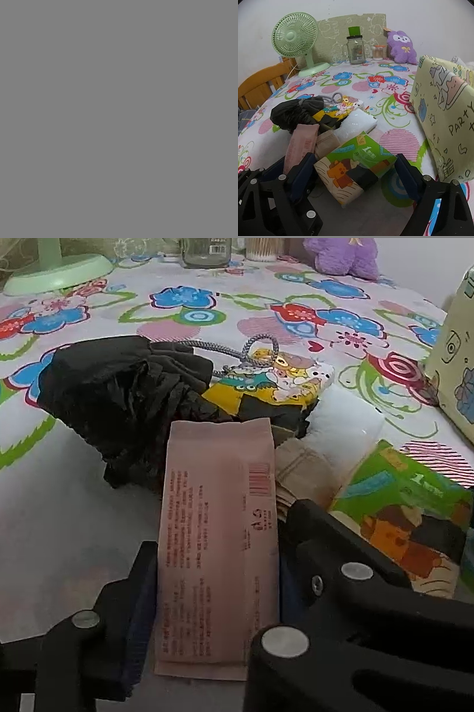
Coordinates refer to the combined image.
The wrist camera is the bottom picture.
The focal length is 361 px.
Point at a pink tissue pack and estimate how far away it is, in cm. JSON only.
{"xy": [218, 549], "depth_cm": 10.9}
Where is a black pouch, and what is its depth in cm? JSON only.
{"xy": [119, 398], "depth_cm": 13.0}
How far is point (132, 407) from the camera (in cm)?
13.5
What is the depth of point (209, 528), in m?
0.112
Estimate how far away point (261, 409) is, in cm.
16.0
